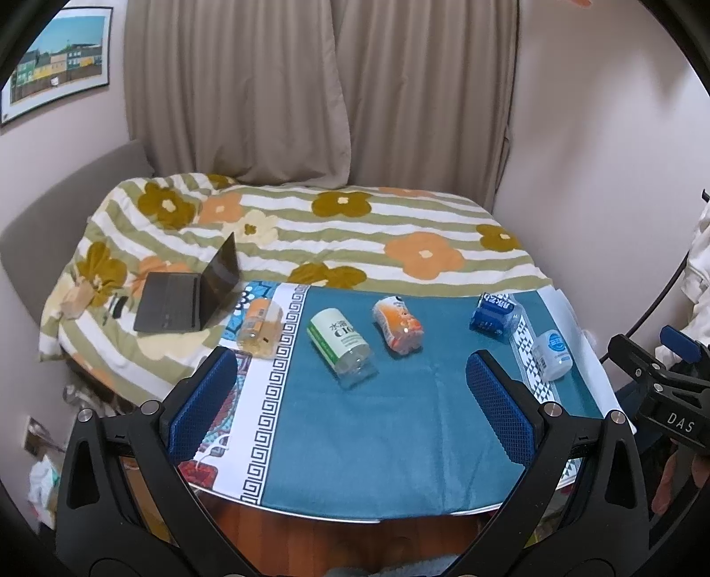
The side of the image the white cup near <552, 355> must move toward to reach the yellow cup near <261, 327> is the left.
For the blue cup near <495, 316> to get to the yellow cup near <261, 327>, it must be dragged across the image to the left.
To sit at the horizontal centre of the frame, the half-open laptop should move right.
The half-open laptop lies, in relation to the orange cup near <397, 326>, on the left side of it in the image.
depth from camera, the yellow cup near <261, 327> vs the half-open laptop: closer
